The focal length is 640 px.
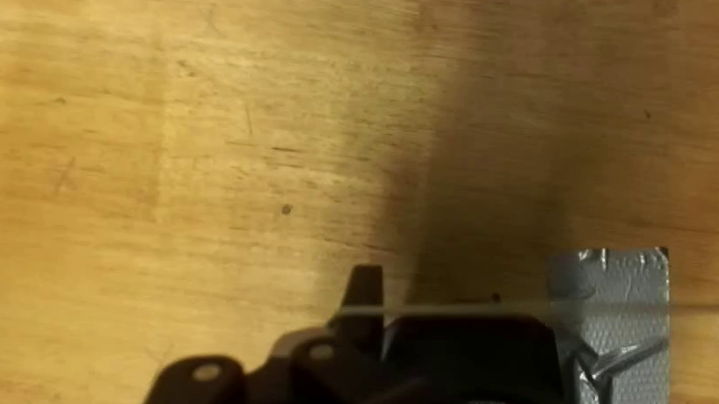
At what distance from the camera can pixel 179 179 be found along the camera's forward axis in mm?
274

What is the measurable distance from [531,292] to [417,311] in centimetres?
4.7

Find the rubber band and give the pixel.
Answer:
[615,306]

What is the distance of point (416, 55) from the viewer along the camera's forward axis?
25.3cm

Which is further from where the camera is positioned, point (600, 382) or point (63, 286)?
point (63, 286)

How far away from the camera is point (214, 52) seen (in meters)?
0.264

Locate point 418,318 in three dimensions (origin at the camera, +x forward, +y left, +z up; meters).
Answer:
(0.257, -0.024, -0.047)

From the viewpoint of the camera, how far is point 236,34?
0.860ft

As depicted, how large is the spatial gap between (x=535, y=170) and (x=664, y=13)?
0.078m

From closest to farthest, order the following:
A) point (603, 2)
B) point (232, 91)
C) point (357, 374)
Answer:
1. point (357, 374)
2. point (603, 2)
3. point (232, 91)

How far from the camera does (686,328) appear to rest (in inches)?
9.85

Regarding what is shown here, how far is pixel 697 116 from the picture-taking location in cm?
24.1

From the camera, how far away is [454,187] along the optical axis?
25.8cm

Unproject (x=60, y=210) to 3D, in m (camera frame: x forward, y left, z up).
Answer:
(0.282, 0.122, -0.003)

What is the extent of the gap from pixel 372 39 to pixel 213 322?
0.134 metres

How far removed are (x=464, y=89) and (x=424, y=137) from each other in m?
0.025

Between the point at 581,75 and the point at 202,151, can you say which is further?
the point at 202,151

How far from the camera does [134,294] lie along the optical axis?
28.2 centimetres
